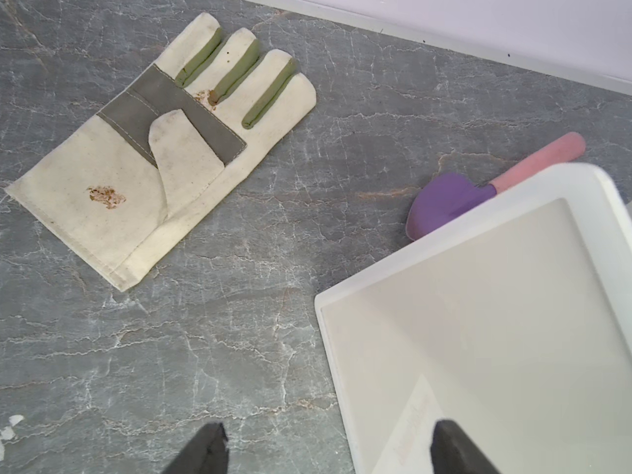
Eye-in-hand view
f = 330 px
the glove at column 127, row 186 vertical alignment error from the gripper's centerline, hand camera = Up 0.7cm.
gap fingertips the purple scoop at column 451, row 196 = 28.9cm.
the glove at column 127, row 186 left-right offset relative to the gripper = Left 17.1cm.
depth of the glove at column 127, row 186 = 29.0cm.
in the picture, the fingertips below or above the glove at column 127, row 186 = Below.
